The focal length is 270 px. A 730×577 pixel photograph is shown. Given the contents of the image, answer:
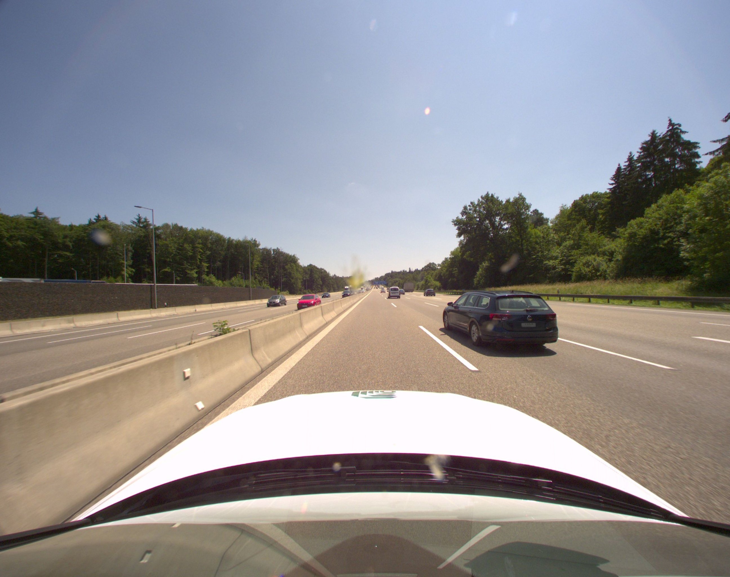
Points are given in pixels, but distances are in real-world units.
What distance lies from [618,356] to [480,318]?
2.79 m

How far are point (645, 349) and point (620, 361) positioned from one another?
5.60 feet

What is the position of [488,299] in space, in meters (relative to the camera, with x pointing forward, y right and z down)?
(6.82, 2.96, 0.32)

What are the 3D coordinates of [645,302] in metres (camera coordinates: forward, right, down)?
(20.18, 20.34, 1.13)

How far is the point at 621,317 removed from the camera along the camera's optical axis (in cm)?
1268

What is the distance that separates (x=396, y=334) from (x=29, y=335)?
24.1 m

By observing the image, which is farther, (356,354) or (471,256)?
(471,256)

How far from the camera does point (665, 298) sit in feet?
60.0

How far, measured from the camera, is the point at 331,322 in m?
12.3

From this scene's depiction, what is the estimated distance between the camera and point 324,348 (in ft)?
23.5

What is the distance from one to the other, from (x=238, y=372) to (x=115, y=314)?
28.6 m

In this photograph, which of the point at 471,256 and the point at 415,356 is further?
the point at 471,256

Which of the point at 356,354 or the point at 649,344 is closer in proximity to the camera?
the point at 356,354

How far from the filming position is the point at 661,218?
32304 millimetres

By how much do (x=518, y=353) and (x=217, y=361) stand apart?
5180 mm

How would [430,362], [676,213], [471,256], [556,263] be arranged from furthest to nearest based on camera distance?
1. [471,256]
2. [556,263]
3. [676,213]
4. [430,362]

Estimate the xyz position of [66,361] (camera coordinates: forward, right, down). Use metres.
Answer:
(8.42, -9.38, 2.27)

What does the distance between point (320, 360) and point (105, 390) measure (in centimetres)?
387

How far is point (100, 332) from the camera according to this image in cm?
1655

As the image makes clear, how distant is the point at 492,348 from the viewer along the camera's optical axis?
242 inches

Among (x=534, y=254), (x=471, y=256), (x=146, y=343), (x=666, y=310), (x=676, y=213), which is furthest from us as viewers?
(x=471, y=256)

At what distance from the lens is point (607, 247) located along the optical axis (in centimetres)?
4090

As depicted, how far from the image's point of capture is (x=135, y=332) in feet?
50.0
